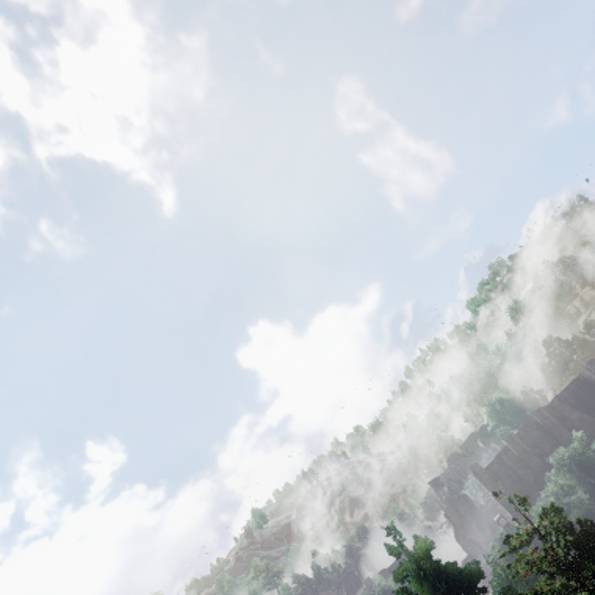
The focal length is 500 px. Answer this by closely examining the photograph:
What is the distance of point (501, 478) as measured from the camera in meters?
55.3

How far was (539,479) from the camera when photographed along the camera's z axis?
54243mm

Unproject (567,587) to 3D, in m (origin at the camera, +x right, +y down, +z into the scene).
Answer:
(8.08, 8.55, 15.82)

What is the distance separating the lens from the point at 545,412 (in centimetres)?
5597

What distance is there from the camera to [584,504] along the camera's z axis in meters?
44.1

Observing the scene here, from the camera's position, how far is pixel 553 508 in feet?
57.0

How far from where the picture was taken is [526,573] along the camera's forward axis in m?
16.1

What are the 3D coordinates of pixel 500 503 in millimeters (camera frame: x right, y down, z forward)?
(21103, 20992, 54169)

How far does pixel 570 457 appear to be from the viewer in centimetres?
4672

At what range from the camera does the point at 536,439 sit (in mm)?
55639

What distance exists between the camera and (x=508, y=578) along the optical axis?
33924 millimetres
